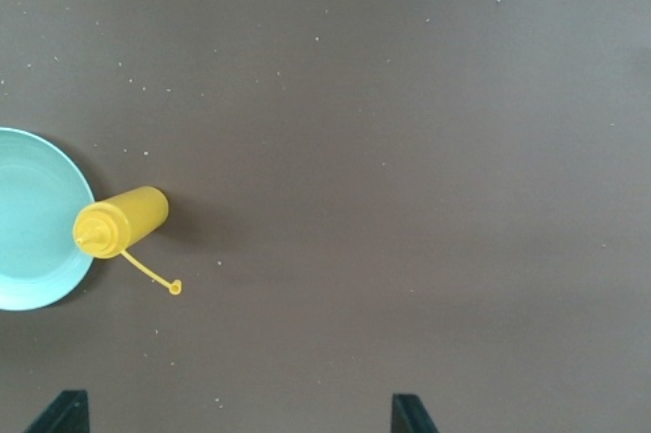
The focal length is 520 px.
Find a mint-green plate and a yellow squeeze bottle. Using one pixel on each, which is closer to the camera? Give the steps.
Mint-green plate: at (2, 196), depth ≈ 56.2 cm
Yellow squeeze bottle: at (108, 225), depth ≈ 41.2 cm
Compare the depths: 41.2 < 56.2
Closer: yellow squeeze bottle
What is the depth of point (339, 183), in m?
0.555
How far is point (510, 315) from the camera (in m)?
0.577
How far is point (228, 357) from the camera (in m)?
0.594
